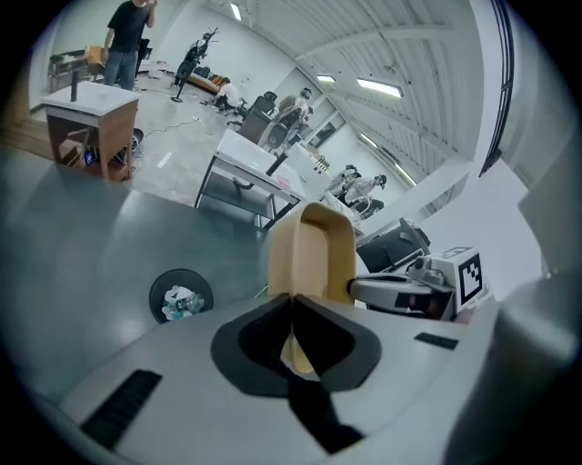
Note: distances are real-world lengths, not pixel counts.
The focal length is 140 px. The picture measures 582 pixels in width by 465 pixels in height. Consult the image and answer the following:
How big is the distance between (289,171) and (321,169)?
2.705m

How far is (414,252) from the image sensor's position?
99.5cm

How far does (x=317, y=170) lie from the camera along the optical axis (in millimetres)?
3437

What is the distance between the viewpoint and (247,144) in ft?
2.850

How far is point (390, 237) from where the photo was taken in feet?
3.870

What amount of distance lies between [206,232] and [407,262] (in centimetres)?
166.9

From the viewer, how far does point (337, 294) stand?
16.2 cm

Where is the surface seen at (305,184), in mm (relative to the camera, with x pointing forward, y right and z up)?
(3434, 379, 1178)

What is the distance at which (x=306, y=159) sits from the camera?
315.2cm

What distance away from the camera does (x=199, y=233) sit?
2.610 feet

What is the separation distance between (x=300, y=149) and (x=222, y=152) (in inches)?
119.14

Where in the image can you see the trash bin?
(181, 295)

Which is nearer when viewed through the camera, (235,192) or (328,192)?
(235,192)

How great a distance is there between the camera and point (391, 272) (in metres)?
1.105

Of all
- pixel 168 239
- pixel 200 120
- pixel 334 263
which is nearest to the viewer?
pixel 334 263

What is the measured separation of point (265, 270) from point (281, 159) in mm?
772

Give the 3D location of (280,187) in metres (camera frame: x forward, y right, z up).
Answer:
(0.889, -0.065, 0.286)

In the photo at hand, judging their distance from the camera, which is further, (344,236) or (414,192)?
(414,192)
